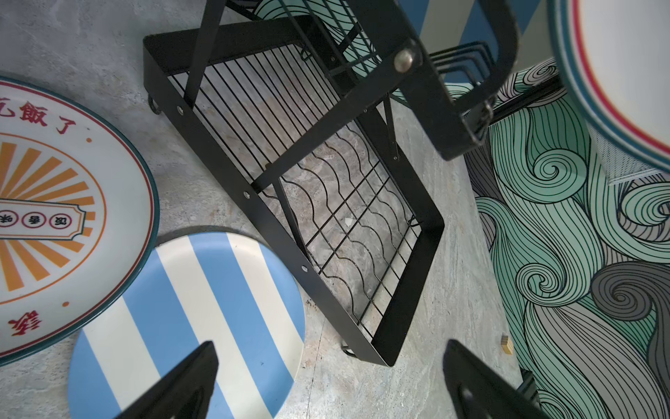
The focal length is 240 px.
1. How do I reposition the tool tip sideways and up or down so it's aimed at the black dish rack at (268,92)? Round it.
0.09 meters to the left, then 0.08 meters up
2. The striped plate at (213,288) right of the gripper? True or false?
false
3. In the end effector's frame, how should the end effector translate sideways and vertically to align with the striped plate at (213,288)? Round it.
0.12 meters to the left, then 0.09 meters down
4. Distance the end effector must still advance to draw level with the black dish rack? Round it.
0.33 meters
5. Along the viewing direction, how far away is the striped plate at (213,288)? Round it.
0.25 meters
